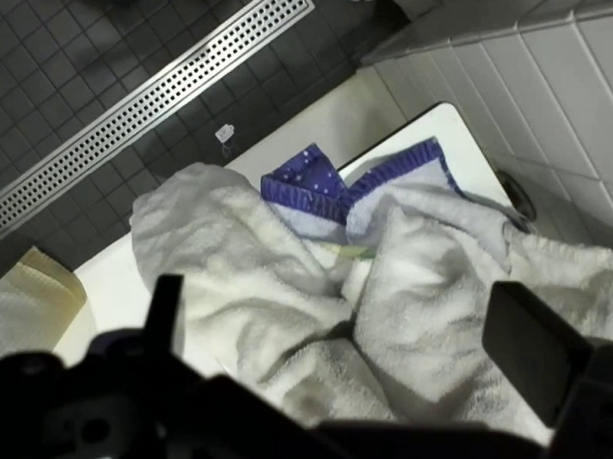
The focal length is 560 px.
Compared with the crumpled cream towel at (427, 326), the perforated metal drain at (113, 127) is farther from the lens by 569 mm.
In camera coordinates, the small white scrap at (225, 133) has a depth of 1061 mm.
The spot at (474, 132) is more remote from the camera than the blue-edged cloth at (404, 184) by 149 mm.
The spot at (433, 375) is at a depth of 456 mm.
